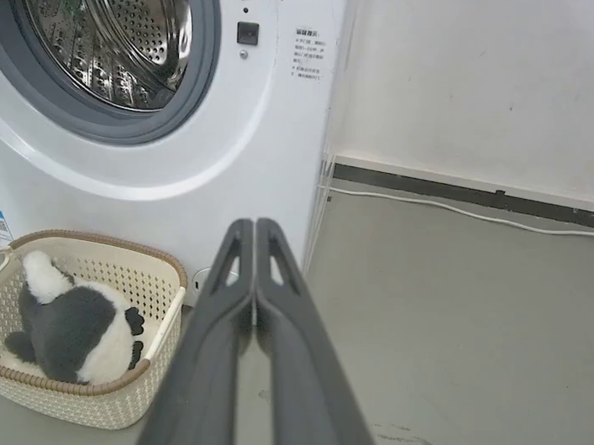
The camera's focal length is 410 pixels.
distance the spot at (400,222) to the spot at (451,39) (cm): 39.9
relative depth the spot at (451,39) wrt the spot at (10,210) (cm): 20.8
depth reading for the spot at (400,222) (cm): 98.5
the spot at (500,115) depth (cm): 92.2
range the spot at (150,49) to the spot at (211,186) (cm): 44.7
